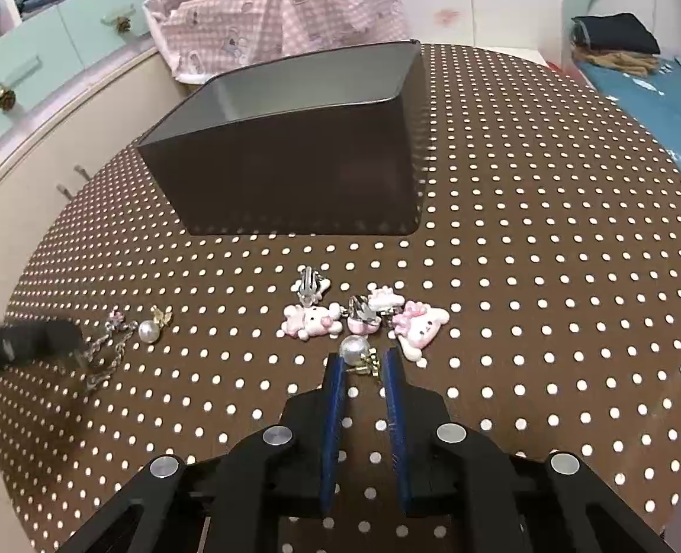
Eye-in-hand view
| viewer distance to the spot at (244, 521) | 5.3 cm |
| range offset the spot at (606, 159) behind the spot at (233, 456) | 10.5 cm |
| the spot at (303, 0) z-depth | 72.1 cm |
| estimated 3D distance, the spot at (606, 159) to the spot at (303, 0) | 86.5 cm |
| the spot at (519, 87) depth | 25.8 cm |
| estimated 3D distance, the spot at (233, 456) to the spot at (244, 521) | 1.9 cm |
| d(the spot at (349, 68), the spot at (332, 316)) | 13.0 cm |
